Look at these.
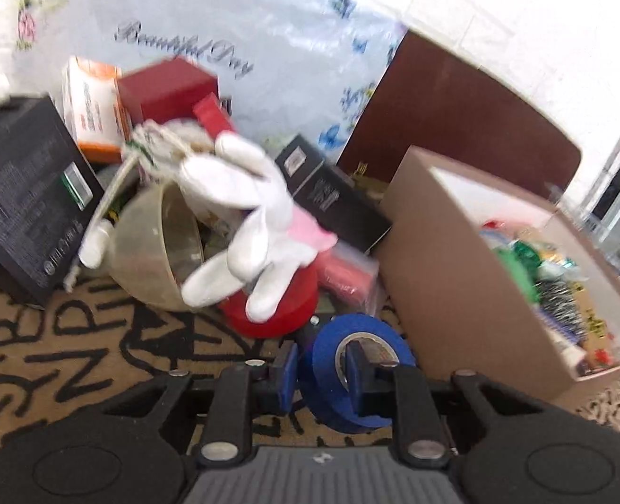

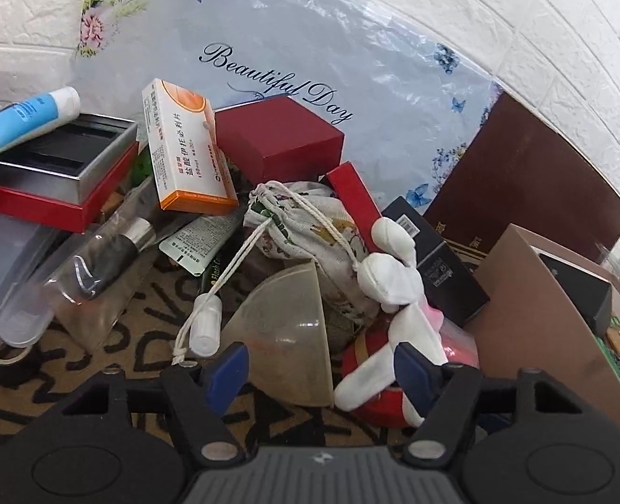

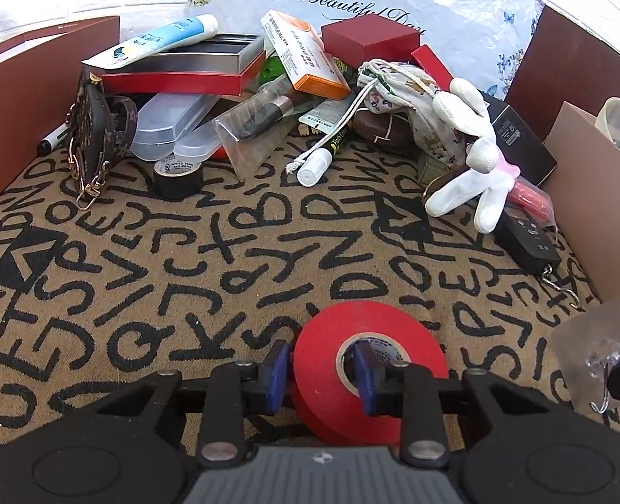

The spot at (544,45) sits 36.4 centimetres from the camera.
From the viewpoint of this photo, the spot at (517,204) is 28.9 centimetres away.
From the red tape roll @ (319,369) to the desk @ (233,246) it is 10.7 centimetres.
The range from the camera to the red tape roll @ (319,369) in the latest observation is 13.7 centimetres.
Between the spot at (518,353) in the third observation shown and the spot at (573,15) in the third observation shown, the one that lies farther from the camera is the spot at (573,15) in the third observation shown.
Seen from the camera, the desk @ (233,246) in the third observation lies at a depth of 21.6 centimetres.
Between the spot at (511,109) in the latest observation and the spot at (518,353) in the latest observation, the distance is 24.6 centimetres.
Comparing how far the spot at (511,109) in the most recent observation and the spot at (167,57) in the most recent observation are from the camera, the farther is the spot at (511,109) in the most recent observation.
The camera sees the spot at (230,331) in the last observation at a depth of 17.1 centimetres.
